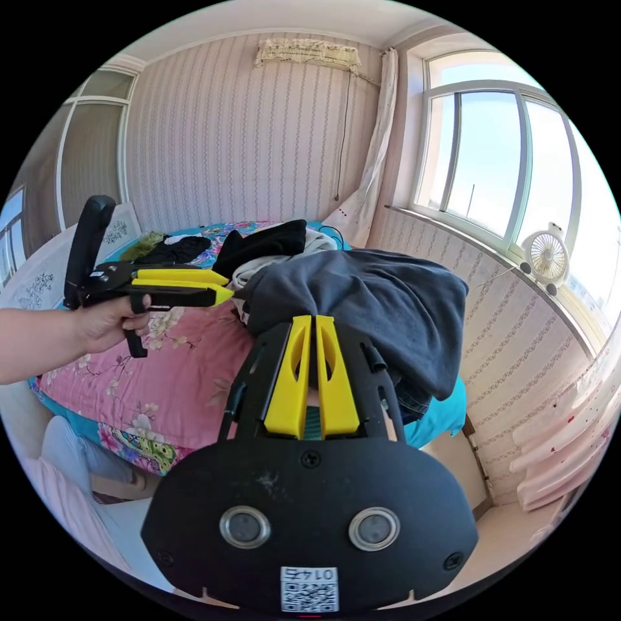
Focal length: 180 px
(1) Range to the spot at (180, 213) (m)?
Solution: The depth is 1.528 m.
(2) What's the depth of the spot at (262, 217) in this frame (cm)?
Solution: 181.9 cm or so.
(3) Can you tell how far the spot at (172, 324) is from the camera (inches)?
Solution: I'd say 24.1 in.
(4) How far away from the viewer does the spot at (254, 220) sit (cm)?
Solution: It's about 181.4 cm away.
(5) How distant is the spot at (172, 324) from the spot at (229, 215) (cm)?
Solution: About 163.5 cm.
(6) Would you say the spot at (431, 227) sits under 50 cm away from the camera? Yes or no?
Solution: no
